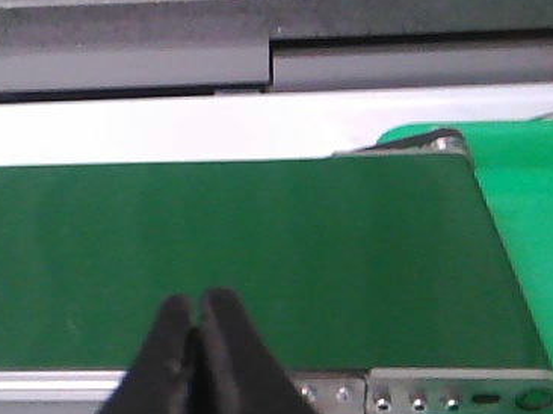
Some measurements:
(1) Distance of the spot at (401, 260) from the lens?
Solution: 37.3 cm
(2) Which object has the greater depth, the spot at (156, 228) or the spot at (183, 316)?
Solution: the spot at (156, 228)
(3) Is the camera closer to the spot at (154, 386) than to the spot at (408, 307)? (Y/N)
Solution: Y
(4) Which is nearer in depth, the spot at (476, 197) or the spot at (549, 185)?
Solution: the spot at (476, 197)
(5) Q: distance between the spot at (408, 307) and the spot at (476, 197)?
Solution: 9.1 cm
